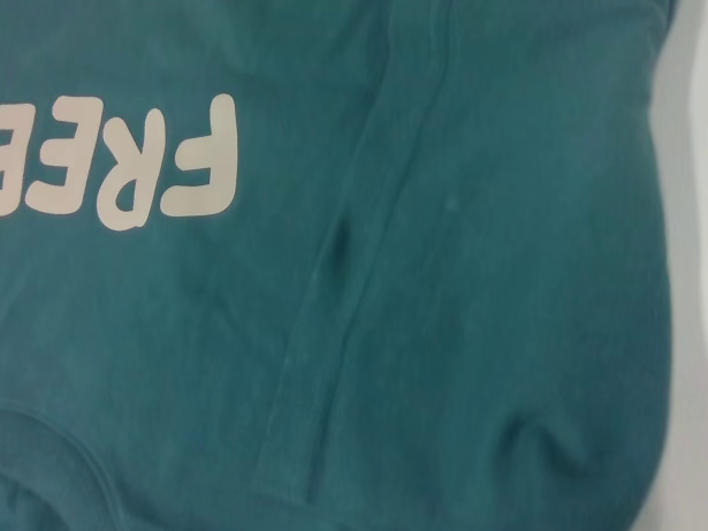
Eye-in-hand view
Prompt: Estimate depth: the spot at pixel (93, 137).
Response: Approximately 30.7cm

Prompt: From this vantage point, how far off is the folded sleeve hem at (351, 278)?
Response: Approximately 23.6cm

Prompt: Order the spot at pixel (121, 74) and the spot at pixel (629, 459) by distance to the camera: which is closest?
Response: The spot at pixel (629, 459)

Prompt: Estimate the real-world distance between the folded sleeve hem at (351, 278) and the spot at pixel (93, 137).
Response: Approximately 14.6cm

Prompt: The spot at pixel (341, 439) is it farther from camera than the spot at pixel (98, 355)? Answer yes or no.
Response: No

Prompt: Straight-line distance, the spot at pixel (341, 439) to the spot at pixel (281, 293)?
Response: Approximately 5.6cm

